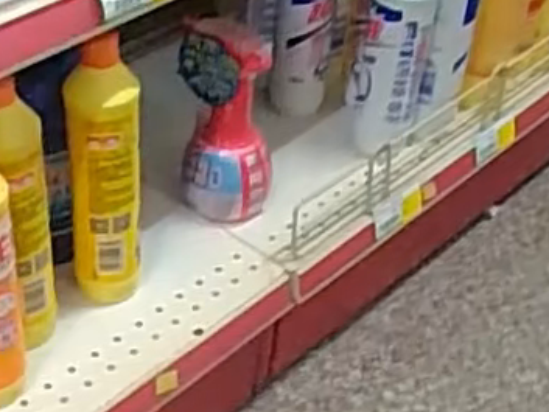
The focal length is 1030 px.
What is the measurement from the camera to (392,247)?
3.538 feet

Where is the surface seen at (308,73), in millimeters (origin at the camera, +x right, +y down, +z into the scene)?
(36, -143, 1134)

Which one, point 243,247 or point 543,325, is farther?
point 543,325

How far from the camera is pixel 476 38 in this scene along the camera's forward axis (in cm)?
114.1

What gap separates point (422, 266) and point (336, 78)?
259 mm

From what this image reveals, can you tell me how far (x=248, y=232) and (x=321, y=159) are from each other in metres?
0.139

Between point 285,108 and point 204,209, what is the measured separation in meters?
0.205

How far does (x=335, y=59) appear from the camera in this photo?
114.8 centimetres

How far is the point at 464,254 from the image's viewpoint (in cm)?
131.2

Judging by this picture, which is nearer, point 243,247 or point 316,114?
point 243,247

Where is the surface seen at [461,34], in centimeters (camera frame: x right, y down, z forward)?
(18.8, -17.3, 107.7)

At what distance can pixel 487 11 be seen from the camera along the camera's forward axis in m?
1.144

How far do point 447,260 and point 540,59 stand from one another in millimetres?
261

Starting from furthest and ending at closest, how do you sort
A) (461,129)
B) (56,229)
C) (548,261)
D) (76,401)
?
(548,261)
(461,129)
(56,229)
(76,401)

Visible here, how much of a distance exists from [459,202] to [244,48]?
0.373 meters

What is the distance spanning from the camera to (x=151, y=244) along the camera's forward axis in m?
0.967

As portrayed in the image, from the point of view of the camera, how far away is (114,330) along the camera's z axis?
2.806 ft

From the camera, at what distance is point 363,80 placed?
3.589 ft

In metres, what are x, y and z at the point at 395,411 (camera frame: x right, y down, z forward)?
(0.126, 0.215, 1.083)

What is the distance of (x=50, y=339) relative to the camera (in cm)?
83.2

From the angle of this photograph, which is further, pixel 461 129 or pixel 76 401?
pixel 461 129

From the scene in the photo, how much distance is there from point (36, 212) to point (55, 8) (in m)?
0.166

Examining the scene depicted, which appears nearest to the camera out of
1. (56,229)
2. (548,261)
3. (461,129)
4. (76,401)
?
(76,401)
